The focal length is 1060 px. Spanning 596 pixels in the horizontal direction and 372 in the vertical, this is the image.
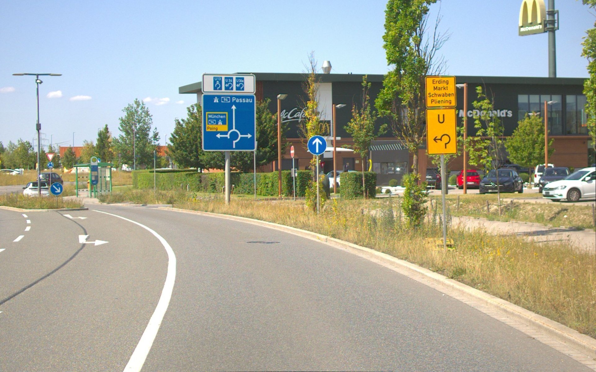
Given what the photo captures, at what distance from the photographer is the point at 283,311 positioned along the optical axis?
12.0m

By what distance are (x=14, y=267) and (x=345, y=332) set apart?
947cm

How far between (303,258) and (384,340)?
9898 mm

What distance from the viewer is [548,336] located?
33.7ft

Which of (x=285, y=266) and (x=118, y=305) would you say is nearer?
(x=118, y=305)

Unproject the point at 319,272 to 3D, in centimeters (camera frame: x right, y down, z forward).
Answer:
(38, 142, 1697)

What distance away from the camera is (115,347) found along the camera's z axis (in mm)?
9365

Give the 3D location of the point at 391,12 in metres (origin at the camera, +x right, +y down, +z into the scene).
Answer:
(2.04, -3.61, 22.68)

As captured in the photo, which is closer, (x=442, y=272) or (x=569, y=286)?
(x=569, y=286)

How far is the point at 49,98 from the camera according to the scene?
2221 inches

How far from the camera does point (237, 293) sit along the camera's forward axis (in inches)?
542

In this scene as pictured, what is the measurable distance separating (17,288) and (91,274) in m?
2.03

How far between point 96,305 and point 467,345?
15.8 feet

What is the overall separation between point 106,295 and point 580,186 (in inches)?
1423

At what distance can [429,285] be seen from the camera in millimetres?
14780

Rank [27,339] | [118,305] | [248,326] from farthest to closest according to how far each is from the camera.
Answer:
[118,305], [248,326], [27,339]

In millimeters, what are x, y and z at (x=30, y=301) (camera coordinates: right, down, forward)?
(-3221, 1438, 12898)

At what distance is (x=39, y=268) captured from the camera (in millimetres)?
17683

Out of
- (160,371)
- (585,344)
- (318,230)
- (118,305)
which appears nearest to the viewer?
(160,371)

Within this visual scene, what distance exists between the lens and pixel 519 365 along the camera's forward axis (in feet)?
28.2

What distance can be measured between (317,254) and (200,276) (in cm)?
484

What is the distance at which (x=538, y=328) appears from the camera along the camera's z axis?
10.6 meters

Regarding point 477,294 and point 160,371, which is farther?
point 477,294
